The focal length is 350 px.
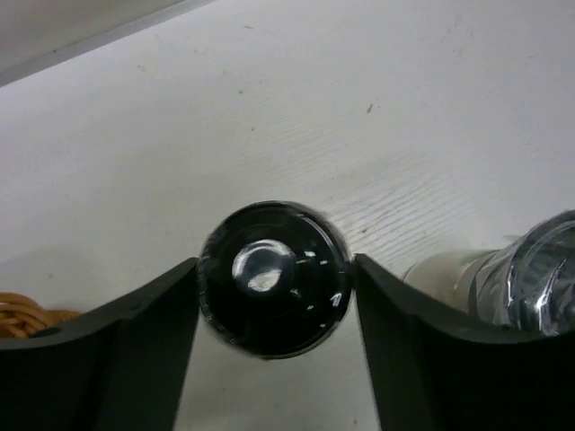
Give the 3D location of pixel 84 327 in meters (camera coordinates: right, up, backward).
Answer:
(-0.045, -0.024, -0.077)

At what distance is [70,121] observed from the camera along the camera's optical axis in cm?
26.9

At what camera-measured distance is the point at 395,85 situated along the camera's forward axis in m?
0.26

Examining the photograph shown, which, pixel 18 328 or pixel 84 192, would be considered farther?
pixel 84 192

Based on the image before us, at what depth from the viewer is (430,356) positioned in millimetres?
67

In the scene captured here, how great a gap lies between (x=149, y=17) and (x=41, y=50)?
9.1 centimetres

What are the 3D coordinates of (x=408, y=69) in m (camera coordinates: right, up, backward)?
(0.089, 0.112, -0.263)

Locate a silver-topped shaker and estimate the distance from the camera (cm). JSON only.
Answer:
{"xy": [530, 278], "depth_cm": 9.9}

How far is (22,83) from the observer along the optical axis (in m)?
0.28

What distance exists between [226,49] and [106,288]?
0.652 ft

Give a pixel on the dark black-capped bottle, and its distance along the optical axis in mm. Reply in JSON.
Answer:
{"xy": [274, 280], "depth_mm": 116}

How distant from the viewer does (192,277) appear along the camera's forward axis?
0.13 m

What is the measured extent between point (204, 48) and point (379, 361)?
0.26 metres

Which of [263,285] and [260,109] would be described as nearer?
[263,285]

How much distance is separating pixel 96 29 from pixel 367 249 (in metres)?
0.28

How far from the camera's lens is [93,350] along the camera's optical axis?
0.218 ft

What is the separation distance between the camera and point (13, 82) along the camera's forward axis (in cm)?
28.0

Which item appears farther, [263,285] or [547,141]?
[547,141]

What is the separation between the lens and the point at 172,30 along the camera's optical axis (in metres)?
0.28
